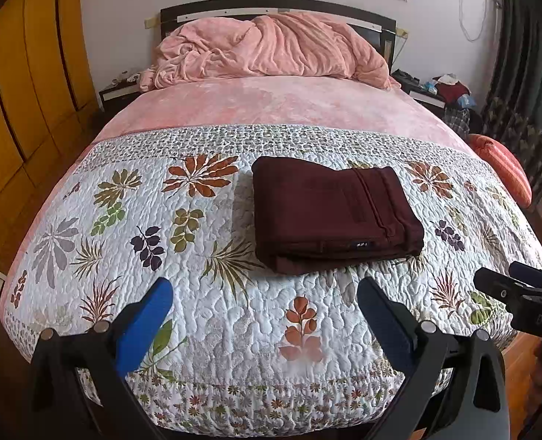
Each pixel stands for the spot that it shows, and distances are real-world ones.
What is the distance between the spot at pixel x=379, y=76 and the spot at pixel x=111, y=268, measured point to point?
61.2 inches

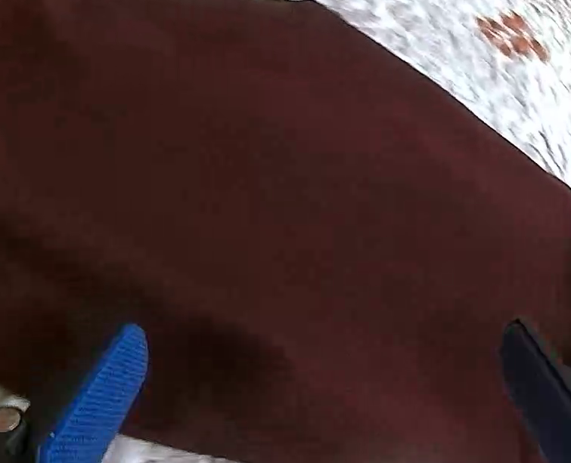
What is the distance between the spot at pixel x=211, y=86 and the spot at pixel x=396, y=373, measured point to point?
5.9 inches

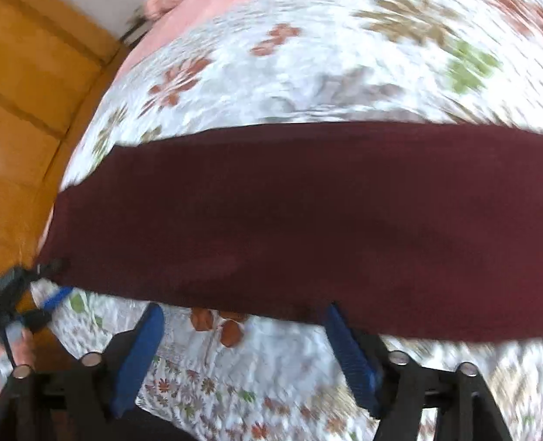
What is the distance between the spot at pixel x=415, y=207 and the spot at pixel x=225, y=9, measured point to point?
26.8 inches

